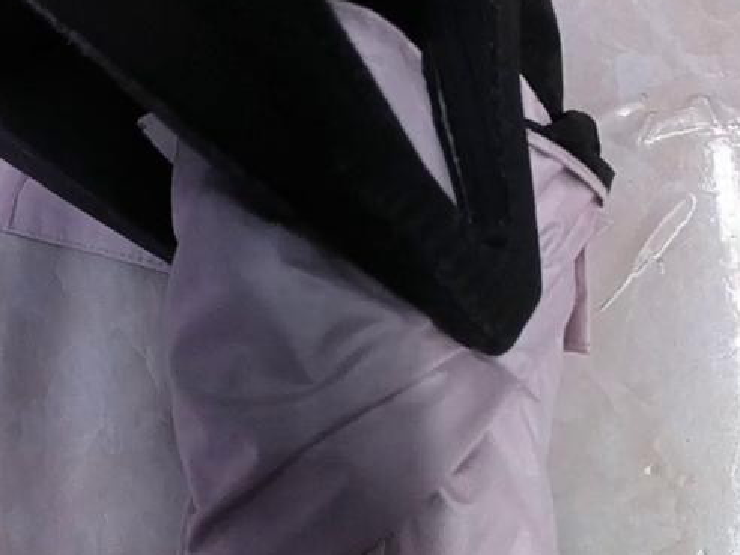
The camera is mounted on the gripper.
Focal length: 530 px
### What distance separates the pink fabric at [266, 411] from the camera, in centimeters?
6.0 centimeters

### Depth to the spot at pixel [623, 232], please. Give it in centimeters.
10.5 centimeters

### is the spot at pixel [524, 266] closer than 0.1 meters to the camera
yes

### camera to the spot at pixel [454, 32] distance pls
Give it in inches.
2.4 inches

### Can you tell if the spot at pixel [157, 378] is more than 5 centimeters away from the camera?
yes

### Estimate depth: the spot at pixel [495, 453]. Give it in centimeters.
6.3 centimeters

